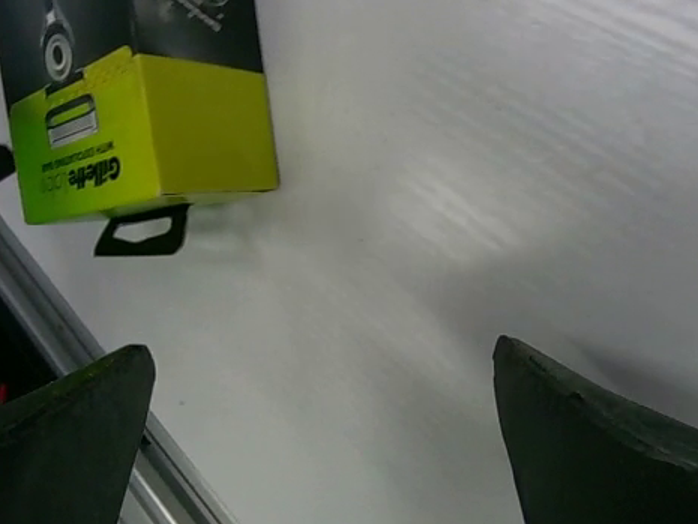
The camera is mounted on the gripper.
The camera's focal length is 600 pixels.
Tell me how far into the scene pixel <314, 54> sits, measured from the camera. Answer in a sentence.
The image puts pixel <314, 54> at a depth of 21.0 centimetres.
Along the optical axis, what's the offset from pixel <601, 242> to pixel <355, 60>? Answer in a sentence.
From the camera, pixel <355, 60> is more distant than pixel <601, 242> by 4.2 centimetres.
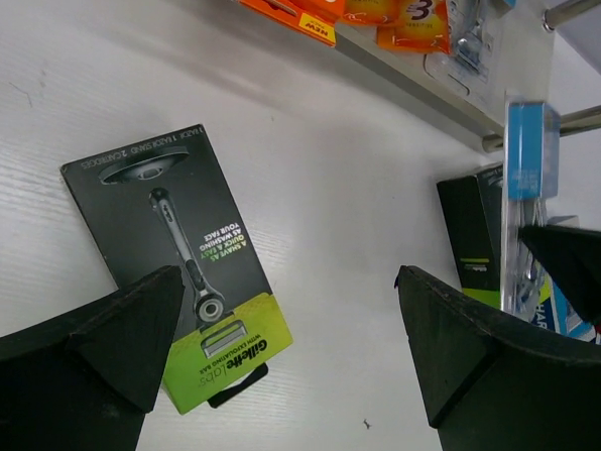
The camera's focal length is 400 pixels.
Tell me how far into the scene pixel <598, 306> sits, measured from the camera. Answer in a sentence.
The image puts pixel <598, 306> at a depth of 27.2 centimetres.
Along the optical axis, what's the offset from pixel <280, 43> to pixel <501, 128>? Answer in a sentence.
From the camera, pixel <501, 128> is more distant than pixel <280, 43> by 6.6 centimetres.
